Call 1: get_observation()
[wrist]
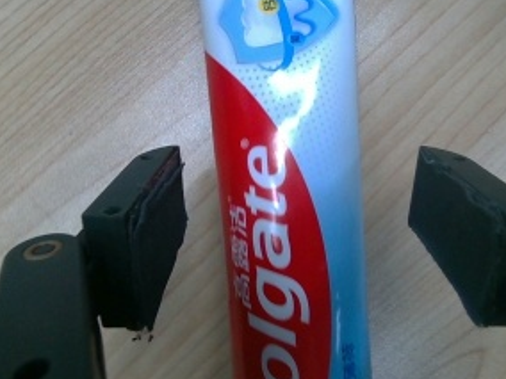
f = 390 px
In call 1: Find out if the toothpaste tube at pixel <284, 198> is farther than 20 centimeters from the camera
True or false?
false
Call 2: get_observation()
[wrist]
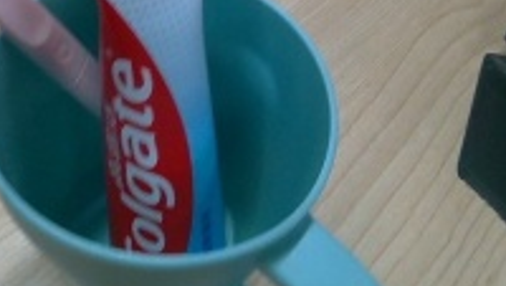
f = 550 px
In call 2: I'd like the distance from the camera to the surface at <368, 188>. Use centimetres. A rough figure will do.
24 centimeters
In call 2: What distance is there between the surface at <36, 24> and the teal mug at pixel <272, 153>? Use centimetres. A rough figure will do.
8 centimeters
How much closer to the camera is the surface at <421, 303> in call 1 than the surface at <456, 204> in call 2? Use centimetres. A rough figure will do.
12 centimeters
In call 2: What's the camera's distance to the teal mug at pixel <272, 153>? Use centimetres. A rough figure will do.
17 centimeters
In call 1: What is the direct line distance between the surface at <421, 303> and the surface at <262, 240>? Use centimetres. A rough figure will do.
7 centimeters
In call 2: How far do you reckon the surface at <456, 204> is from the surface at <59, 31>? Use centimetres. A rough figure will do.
18 centimeters
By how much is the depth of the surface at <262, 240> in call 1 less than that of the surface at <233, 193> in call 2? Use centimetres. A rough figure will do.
10 centimeters
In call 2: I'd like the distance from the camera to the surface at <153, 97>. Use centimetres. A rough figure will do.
12 centimeters
